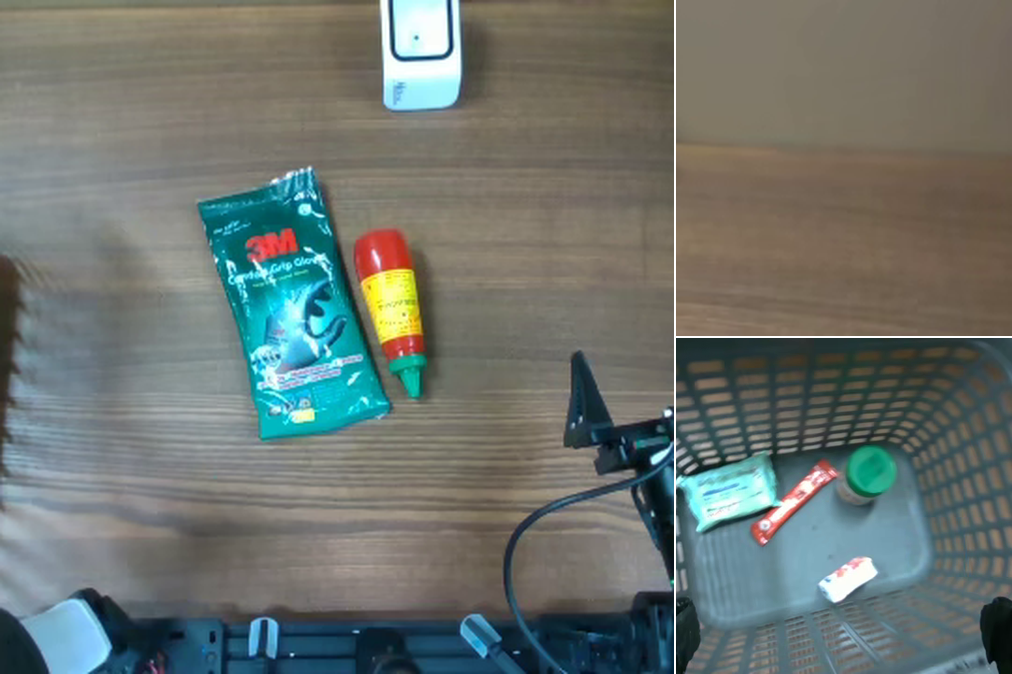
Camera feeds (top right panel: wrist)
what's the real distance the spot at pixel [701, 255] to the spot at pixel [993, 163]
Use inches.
My estimate is 10.8 inches.

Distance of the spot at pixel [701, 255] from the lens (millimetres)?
469 millimetres from the camera.

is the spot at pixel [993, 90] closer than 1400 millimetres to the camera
Yes

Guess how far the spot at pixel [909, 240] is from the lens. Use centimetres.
I'd say 51.6 centimetres.

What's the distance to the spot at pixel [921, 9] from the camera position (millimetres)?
Looks like 600 millimetres.

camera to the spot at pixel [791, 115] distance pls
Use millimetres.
631 millimetres from the camera.

